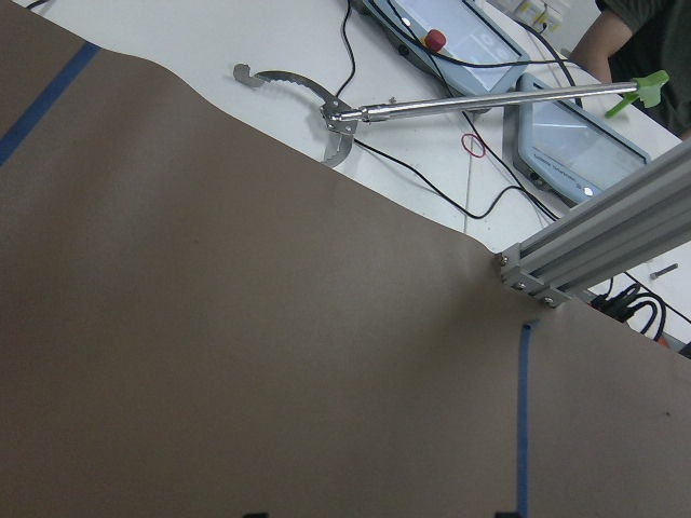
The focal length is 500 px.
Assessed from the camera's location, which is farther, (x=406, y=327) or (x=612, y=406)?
(x=612, y=406)

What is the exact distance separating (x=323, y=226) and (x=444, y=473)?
0.631 feet

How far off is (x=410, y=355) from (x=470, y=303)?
8.4 cm

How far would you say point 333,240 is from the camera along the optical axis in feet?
1.239

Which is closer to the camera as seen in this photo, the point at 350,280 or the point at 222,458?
the point at 222,458

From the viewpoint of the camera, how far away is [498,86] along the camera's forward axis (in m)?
0.758

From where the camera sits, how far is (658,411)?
47.4 centimetres

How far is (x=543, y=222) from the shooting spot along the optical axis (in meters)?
0.713

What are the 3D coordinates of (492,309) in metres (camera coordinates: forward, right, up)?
(0.426, 0.124, -0.040)

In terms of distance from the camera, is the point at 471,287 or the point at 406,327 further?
the point at 471,287

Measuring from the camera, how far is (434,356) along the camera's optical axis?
0.375 meters

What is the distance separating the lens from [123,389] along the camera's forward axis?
0.872ft

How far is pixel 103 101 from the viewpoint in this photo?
0.335 metres

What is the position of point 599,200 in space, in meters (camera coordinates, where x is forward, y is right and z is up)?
(0.367, 0.186, 0.045)

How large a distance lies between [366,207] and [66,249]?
0.218 meters

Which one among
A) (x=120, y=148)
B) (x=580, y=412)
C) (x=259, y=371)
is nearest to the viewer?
(x=259, y=371)

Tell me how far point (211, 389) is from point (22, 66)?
238mm

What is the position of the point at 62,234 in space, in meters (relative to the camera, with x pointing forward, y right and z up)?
(0.285, -0.162, 0.016)

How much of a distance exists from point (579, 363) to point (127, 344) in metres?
0.375

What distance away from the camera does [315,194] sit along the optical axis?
38.9 centimetres

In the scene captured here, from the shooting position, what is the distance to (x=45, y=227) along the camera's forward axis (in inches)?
11.14

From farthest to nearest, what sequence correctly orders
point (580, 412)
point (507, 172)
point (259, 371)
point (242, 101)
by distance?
point (507, 172), point (242, 101), point (580, 412), point (259, 371)

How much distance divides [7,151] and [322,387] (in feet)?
0.768
